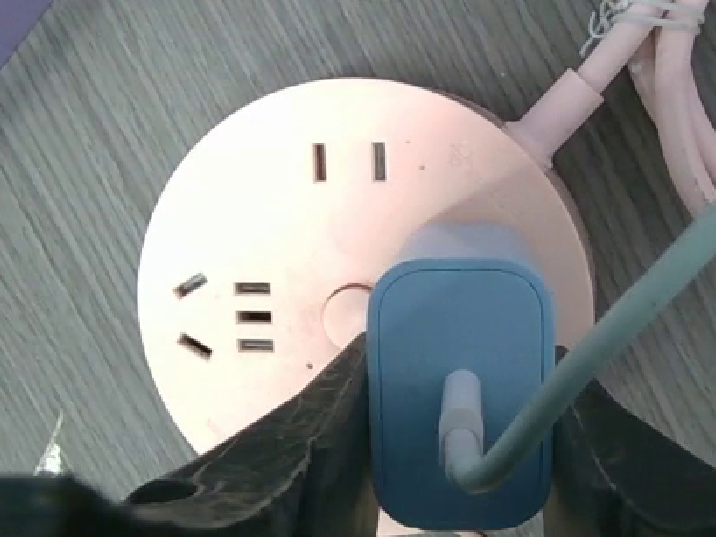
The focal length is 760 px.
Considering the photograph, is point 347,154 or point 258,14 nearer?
point 347,154

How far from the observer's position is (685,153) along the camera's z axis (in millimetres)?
150

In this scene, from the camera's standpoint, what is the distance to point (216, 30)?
0.193m

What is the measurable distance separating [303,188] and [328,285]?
0.021 meters

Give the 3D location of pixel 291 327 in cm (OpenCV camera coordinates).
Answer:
(-1.4, 1.3, 16.8)

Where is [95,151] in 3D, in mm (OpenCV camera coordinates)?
(-66, -30, 208)

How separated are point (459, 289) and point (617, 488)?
4.5cm

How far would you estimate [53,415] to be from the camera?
0.225 meters

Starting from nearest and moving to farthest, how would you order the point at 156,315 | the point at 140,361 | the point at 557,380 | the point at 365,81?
the point at 557,380
the point at 365,81
the point at 156,315
the point at 140,361

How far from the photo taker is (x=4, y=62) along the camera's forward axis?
0.209 meters

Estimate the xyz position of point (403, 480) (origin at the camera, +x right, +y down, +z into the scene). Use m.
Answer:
(0.007, 0.032, 0.115)

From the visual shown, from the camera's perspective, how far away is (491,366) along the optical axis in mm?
112

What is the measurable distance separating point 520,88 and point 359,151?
0.045m

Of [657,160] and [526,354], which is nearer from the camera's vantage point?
[526,354]

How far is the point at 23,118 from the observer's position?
0.695 feet

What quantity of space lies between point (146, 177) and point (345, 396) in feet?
0.380

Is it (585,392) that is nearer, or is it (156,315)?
(585,392)

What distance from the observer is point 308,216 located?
0.534ft

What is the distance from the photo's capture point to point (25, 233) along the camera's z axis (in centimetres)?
21.7

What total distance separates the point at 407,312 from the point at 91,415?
0.138 metres

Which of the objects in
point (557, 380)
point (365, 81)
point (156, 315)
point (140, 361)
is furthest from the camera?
point (140, 361)

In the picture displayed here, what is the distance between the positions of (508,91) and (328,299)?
0.211 ft

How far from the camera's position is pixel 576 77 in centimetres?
15.3
